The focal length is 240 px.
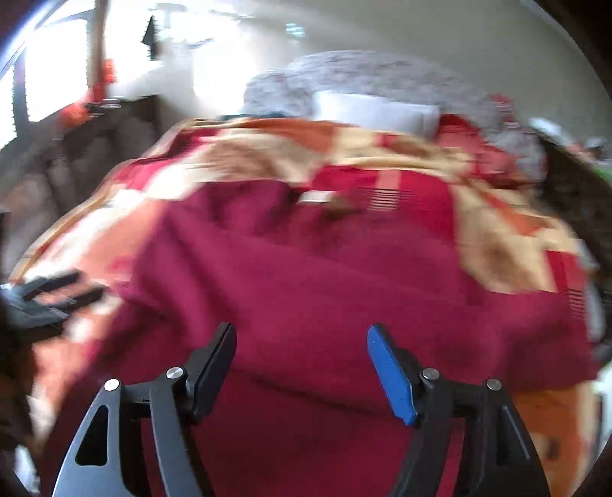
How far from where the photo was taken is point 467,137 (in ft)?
1.890

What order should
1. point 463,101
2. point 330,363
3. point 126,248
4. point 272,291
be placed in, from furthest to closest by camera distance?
point 463,101 → point 126,248 → point 272,291 → point 330,363

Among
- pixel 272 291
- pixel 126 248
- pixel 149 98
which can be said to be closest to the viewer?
pixel 272 291

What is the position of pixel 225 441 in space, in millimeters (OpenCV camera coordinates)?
(-50, 118, 117)

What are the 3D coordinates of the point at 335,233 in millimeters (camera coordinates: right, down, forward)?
(32, -28, 218)

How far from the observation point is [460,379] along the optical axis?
0.418 ft

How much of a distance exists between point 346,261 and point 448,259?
9.9cm

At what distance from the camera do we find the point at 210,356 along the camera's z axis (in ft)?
0.265

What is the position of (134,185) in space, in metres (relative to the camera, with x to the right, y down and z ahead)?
(-0.312, -0.147, 0.341)

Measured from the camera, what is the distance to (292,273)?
20.0 centimetres

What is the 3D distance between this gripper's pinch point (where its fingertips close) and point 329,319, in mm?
48

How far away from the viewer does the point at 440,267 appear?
0.185 metres

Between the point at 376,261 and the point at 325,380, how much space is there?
10.6 cm

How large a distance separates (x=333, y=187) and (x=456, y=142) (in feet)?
1.983

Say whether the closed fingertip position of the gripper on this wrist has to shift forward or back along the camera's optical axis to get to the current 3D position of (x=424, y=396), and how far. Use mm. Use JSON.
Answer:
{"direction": "back", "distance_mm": 67}

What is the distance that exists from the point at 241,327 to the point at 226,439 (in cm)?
8.8

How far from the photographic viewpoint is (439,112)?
1.926 ft

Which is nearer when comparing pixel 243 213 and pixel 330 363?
pixel 330 363

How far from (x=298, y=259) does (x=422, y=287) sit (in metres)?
0.109

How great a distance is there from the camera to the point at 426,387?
0.211ft

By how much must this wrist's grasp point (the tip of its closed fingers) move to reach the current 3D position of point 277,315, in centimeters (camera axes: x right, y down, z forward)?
(-2.0, 0.4, 5.0)

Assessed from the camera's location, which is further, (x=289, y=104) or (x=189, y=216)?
(x=289, y=104)

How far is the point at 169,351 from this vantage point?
0.533 feet

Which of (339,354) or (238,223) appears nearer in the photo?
(339,354)

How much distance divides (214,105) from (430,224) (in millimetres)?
1466

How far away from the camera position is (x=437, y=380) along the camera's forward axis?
0.064 m

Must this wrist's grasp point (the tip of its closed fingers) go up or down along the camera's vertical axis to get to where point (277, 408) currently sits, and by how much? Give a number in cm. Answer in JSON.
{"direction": "down", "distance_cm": 6.0}
